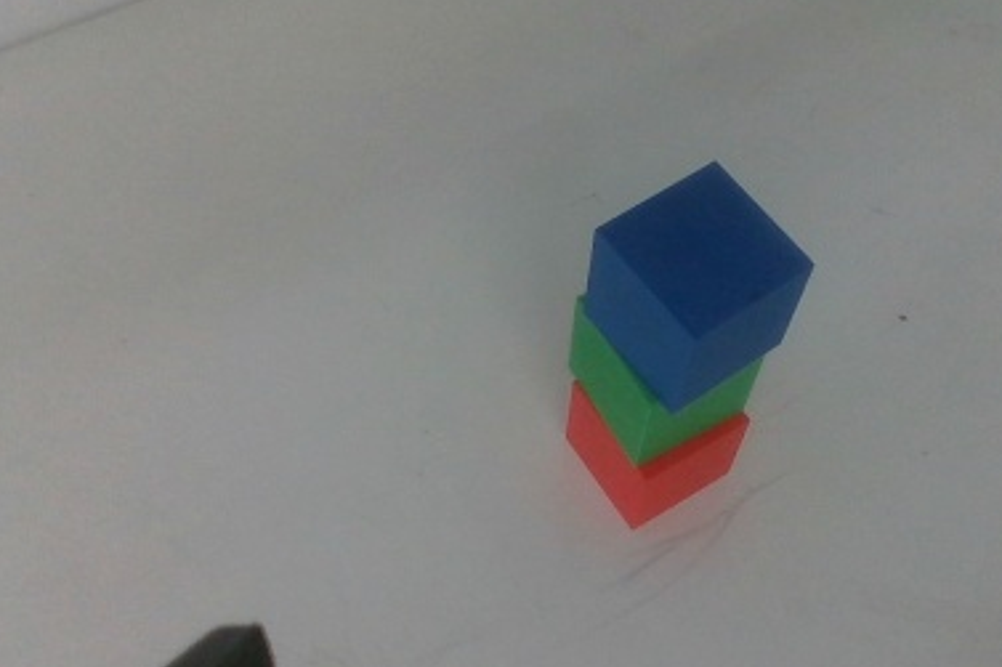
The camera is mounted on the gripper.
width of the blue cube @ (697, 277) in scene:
0.066 m
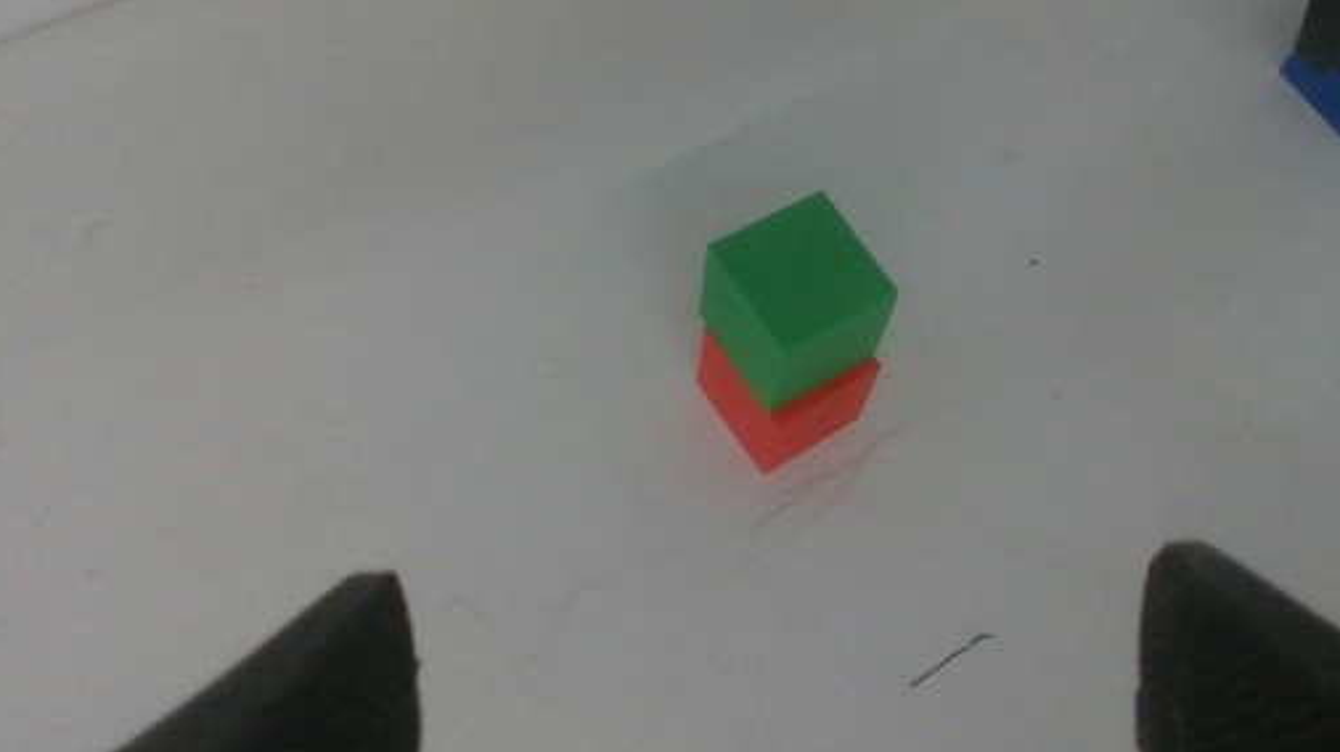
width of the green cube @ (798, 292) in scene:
0.063 m
